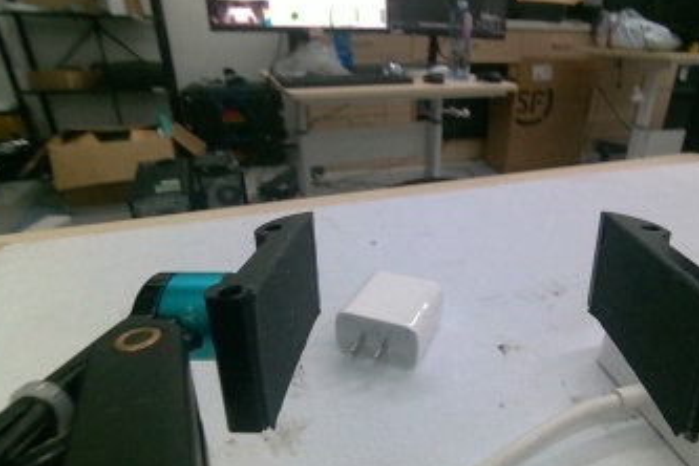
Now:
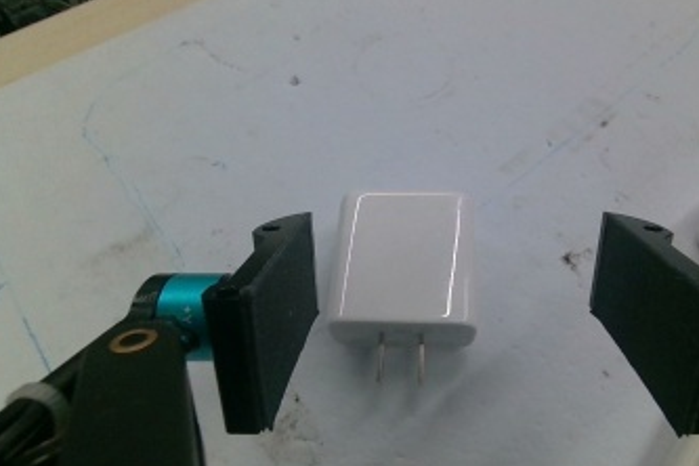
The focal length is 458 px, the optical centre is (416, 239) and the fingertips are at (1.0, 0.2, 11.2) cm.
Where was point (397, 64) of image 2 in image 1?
[436, 246]
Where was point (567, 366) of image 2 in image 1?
[477, 395]
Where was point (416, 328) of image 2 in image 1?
[385, 331]
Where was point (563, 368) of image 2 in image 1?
[473, 396]
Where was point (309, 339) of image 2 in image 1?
[311, 338]
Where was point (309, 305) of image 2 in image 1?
[311, 305]
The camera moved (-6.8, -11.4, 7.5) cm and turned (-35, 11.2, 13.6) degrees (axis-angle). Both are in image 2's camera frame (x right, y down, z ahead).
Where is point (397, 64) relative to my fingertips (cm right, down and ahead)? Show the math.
Same point in image 1: (436, 246)
Lens distortion: small
Corrected for the turn = (436, 246) rotated by (35, -11.2, -13.6) degrees = (300, -65)
Disparity in y = -65 - 64 = -129 px
Pixels from centre = -65 - 239 = -304 px
Depth = (focal length * move down - pixels from centre * move ahead) / disparity = (458 * (-11.4) - (-304) * 7.5) / (-129) = (-5221.2 - (-2280)) / (-129) = -2941.2 / (-129) = 22.8 cm
Right of the camera = (x - centre x) * depth / focal length = (397 - 416) * 22.8 / 458 = -0.9 cm
Down from the camera = (y - centre y) * depth / focal length = (64 - 239) * 22.8 / 458 = -8.7 cm
Offset = (right, down, depth) - fingertips = (-0.9, -8.7, 22.8) - (1.0, 0.2, 11.2) = (-1.9, -8.9, 11.6) cm
Would closing now pinch that exact spot? no
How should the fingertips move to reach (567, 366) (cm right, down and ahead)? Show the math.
Same point in image 1: (477, 395)
Lens distortion: small
Corrected for the turn = (477, 395) rotated by (35, -11.2, -13.6) degrees = (385, 100)
Disparity in y = 100 - 366 = -266 px
Pixels from centre = 100 - 239 = -139 px
Depth = (focal length * move down - pixels from centre * move ahead) / disparity = (458 * (-11.4) - (-139) * 7.5) / (-266) = (-5221.2 - (-1042.5)) / (-266) = -4178.7 / (-266) = 15.7 cm
Right of the camera = (x - centre x) * depth / focal length = (567 - 416) * 15.7 / 458 = 5.2 cm
Down from the camera = (y - centre y) * depth / focal length = (366 - 239) * 15.7 / 458 = 4.4 cm
Offset = (right, down, depth) - fingertips = (5.2, 4.4, 15.7) - (1.0, 0.2, 11.2) = (4.2, 4.2, 4.5) cm
Would closing now pinch that exact spot? no
